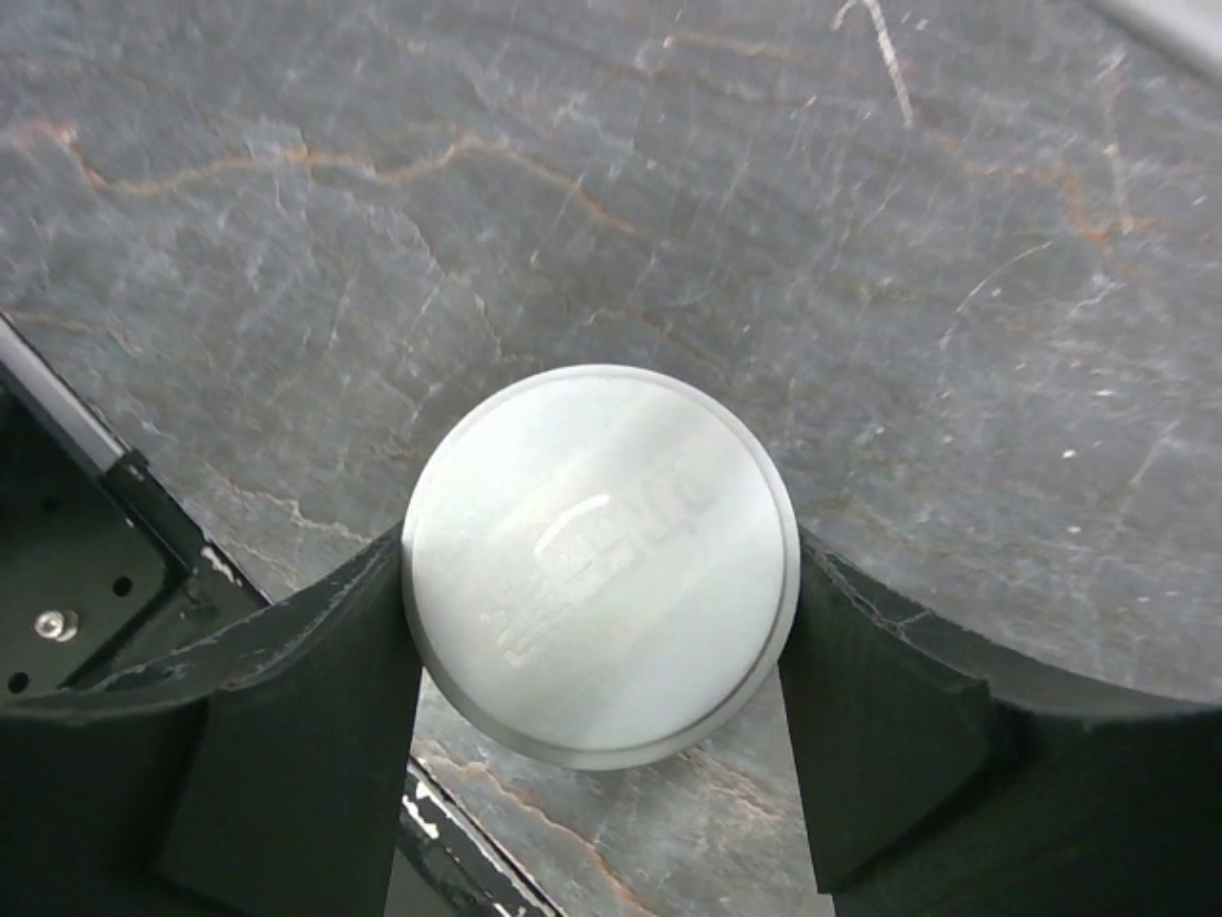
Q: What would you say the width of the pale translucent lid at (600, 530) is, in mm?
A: 63
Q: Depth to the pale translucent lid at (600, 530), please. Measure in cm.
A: 11.7
